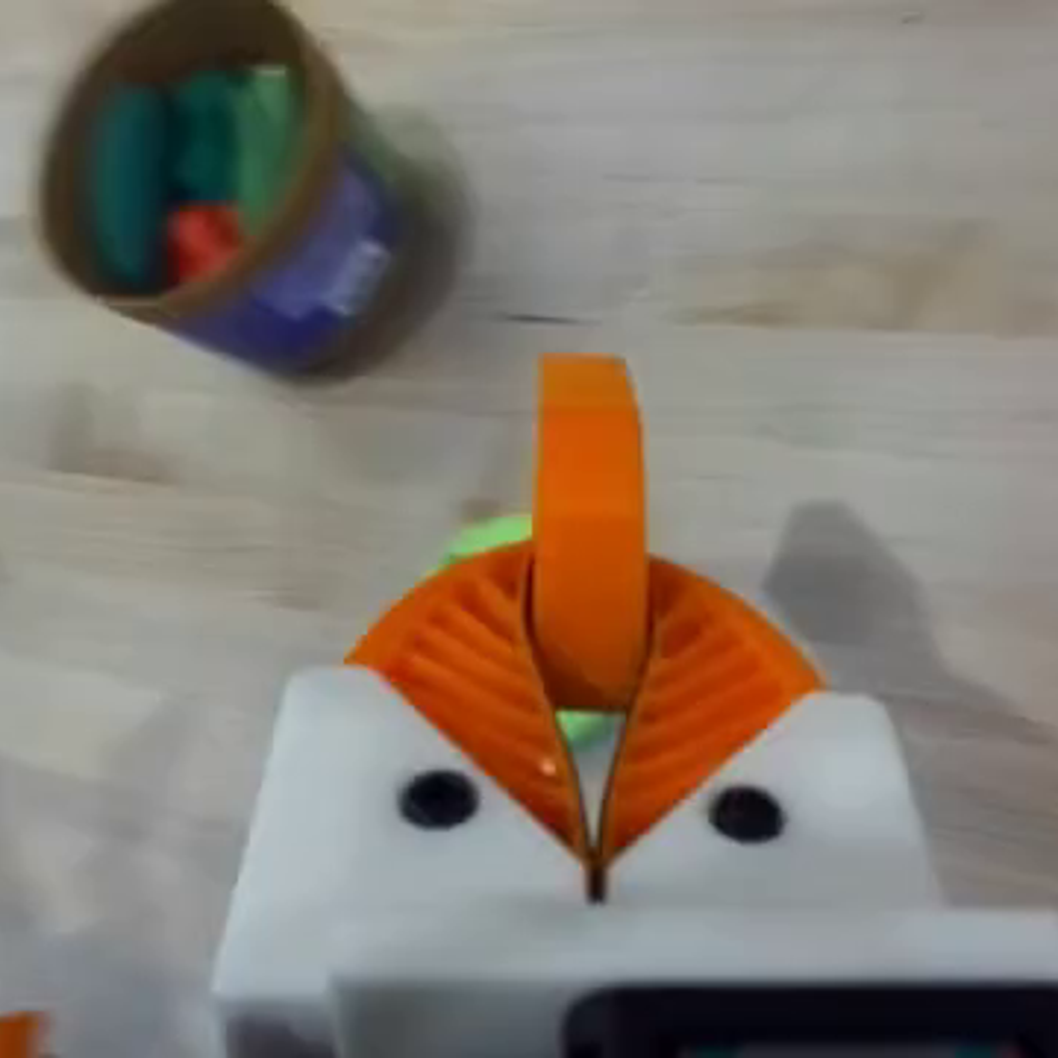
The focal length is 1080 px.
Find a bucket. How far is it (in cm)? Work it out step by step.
Pixel: (277, 310)
Edge pixels: (63, 105), (404, 241)
Size in pixels = √((404 - 63)² + (241 - 105)²) = 367 px
Real size ≈ 15.1 cm
Depth = focal length · real size / size in pixels = 1080 · 15.1 / 367 = 44.4 cm
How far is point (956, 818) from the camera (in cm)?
34.3
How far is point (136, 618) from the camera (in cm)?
48.3
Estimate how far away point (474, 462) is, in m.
0.441
